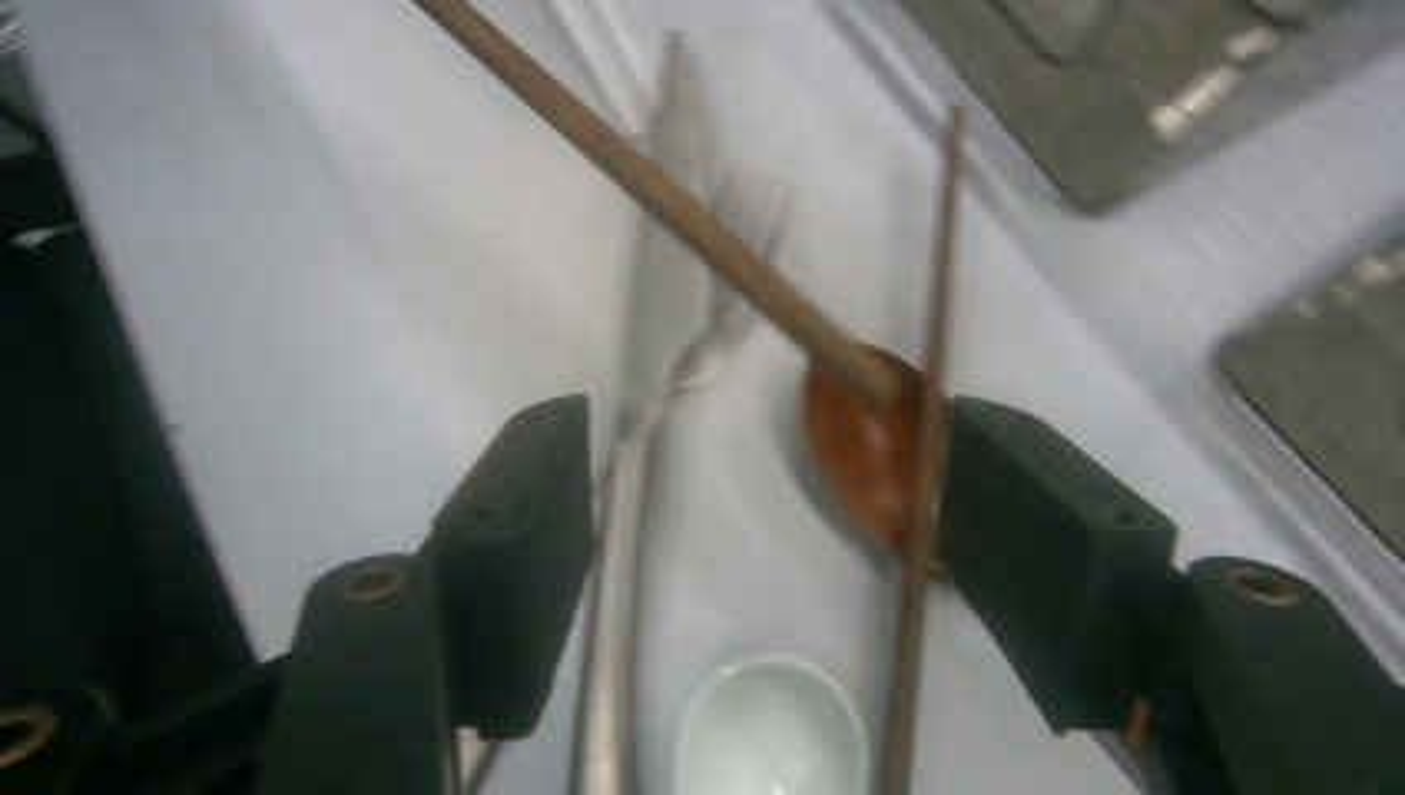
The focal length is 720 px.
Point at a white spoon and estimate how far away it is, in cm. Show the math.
Pixel: (770, 730)
Edges: (680, 723), (863, 723)
Apparent size = 863 - 680 = 183 px
Physical size ≈ 4.0 cm
Distance from the camera = focal length * physical size / apparent size = 720 * 4.0 / 183 = 15.7 cm
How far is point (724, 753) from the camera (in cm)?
16.2
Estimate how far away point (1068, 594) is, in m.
0.072
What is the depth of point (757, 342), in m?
0.206
